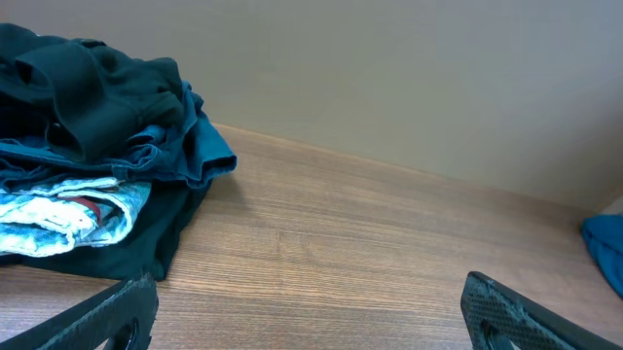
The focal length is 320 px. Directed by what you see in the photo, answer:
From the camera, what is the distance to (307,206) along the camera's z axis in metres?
0.451

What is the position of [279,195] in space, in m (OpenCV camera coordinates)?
(-0.046, 0.029, 0.454)

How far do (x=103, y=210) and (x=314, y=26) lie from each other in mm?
417

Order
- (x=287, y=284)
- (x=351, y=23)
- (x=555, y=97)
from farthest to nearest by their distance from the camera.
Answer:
(x=555, y=97)
(x=351, y=23)
(x=287, y=284)

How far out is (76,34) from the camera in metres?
0.487

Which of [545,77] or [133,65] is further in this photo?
[545,77]

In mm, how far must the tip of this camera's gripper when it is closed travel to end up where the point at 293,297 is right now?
232

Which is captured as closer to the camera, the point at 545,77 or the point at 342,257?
the point at 342,257

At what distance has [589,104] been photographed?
2.216 feet

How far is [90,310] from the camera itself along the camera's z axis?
0.068 m

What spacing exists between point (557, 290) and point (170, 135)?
58.4cm

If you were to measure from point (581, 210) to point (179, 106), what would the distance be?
1.042 meters

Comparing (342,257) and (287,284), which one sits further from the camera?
(342,257)

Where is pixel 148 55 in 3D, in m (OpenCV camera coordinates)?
(-0.270, -0.198, 0.516)

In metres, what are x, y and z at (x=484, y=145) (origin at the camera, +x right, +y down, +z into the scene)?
(0.386, -0.069, 0.705)

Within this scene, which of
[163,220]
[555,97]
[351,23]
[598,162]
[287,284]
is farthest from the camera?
[598,162]

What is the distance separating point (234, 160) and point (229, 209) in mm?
69

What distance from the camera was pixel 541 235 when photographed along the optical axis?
2.073ft

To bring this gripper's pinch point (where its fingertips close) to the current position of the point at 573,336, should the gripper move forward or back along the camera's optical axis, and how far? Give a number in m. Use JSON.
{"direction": "back", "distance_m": 0.036}

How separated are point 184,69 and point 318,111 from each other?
248 millimetres

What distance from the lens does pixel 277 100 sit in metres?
0.586

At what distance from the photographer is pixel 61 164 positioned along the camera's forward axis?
0.792ft

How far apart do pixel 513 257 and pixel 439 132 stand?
0.918 feet

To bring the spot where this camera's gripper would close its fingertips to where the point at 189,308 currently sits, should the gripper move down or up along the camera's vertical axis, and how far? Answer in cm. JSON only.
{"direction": "down", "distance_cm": 7.9}

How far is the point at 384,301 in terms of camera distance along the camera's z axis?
34.2cm

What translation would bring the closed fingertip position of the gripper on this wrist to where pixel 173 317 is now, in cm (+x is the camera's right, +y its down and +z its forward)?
(-11.1, 8.1, 15.9)

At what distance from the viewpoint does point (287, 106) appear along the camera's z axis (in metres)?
0.595
